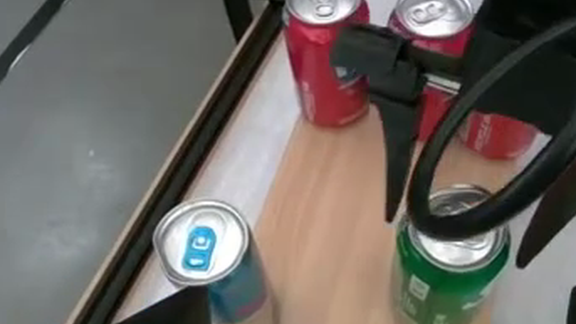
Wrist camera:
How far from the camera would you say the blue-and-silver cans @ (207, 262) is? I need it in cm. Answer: ~28.5 centimetres
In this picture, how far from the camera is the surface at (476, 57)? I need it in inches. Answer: ~10.0 inches
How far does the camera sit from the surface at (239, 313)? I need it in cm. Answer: ~32.1 centimetres
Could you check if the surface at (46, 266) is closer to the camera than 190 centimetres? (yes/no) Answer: Yes
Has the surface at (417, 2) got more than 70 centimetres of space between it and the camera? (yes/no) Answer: No
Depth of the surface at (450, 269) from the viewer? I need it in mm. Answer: ~278 millimetres
